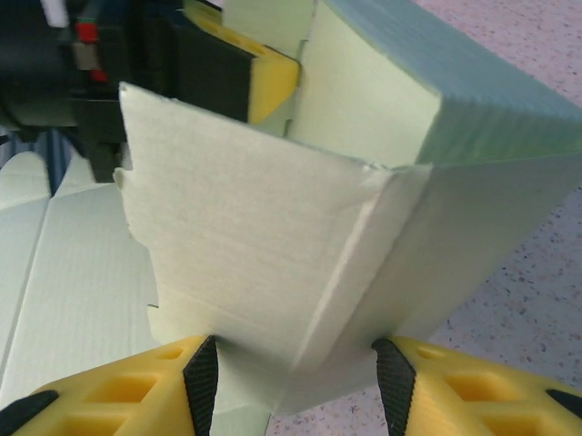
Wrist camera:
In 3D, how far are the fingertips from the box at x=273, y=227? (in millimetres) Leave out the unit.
43
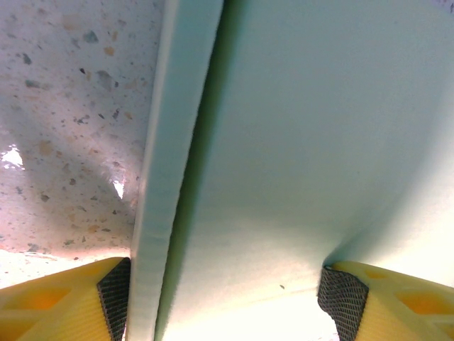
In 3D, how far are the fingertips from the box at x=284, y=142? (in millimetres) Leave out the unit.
46
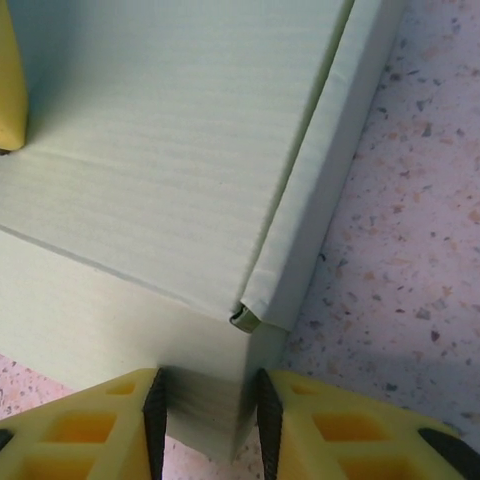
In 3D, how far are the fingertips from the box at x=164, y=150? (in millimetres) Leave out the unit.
59
